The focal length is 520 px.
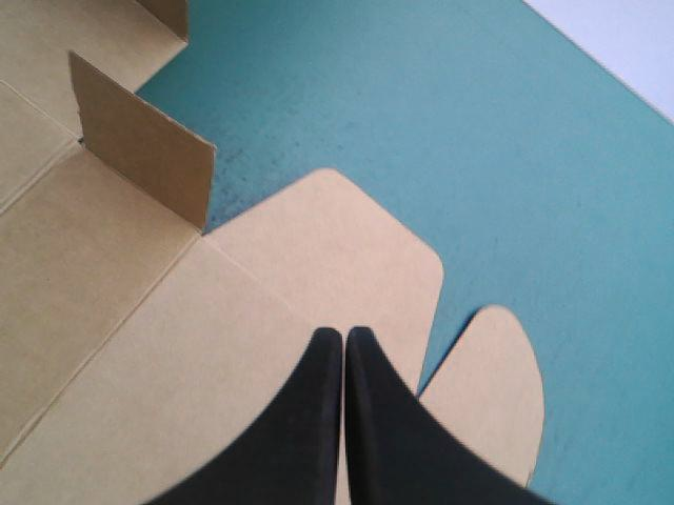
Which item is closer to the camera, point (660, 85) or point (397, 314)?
point (397, 314)

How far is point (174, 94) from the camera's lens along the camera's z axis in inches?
14.01

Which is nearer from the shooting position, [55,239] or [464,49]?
[55,239]

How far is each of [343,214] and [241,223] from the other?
74mm

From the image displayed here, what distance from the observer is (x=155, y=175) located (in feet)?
1.007

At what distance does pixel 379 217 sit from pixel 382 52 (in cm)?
13.7

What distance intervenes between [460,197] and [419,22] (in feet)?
0.499

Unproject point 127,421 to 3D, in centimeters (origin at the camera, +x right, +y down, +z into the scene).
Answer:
(-12.1, 11.2, 30.5)

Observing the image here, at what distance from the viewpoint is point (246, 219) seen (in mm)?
352

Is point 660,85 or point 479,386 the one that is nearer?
point 479,386

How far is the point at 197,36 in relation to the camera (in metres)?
0.370

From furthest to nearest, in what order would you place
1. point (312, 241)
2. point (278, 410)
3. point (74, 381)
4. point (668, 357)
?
1. point (668, 357)
2. point (312, 241)
3. point (74, 381)
4. point (278, 410)

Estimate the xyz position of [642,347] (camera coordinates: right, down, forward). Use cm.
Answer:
(24.7, 9.7, 42.4)

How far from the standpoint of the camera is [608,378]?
40.7 cm

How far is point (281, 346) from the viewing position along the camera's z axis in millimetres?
340

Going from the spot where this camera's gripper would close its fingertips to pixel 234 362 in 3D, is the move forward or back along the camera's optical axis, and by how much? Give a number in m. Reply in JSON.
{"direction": "forward", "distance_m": 0.207}

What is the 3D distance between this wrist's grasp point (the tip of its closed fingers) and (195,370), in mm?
225

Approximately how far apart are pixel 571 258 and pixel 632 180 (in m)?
0.106

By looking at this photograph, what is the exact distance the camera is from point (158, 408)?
1.020 feet

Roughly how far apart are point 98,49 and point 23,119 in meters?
0.066

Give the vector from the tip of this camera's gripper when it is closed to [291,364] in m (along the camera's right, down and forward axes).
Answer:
(-0.031, 0.057, 0.217)

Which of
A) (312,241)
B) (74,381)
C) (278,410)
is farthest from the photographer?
(312,241)

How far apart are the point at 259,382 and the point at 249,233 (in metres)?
0.097

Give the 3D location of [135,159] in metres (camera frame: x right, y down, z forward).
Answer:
(-0.117, -0.040, 0.305)

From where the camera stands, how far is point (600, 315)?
419 mm

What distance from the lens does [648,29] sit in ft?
1.645

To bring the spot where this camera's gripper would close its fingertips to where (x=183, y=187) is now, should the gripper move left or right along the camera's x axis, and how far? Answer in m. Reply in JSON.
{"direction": "left", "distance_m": 0.089}
